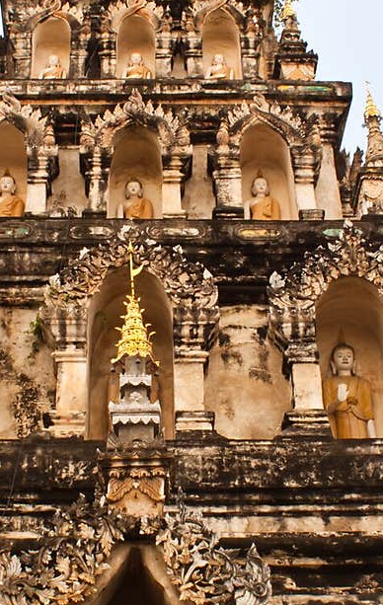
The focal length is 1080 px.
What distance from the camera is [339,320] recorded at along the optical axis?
53.2 feet

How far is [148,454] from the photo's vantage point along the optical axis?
30.2 feet

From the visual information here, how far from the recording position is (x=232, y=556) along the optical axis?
8928 mm

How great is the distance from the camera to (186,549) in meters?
8.74

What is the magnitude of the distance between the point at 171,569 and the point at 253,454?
14.8 ft

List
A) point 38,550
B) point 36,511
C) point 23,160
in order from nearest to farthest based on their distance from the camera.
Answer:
point 38,550 → point 36,511 → point 23,160

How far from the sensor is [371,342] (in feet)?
52.8

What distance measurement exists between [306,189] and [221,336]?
3.56 meters

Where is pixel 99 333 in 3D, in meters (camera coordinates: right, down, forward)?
(-1.33, 0.44, 15.54)

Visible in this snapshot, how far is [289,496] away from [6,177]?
27.2 ft

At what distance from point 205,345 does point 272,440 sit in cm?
167

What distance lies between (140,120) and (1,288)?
4.17 meters

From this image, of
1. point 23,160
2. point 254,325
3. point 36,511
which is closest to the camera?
point 36,511

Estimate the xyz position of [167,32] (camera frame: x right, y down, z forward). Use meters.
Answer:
(-0.48, -5.23, 21.30)

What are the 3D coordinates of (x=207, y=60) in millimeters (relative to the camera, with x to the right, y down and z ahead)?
(314, -4818, 21980)

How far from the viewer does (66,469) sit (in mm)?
12799

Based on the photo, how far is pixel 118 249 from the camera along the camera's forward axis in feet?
49.2

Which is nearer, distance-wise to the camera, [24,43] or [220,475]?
[220,475]

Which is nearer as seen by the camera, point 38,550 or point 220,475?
point 38,550

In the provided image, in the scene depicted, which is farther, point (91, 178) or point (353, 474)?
point (91, 178)

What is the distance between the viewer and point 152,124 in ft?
59.8

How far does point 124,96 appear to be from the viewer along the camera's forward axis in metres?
19.3

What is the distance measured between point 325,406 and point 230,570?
21.3 ft
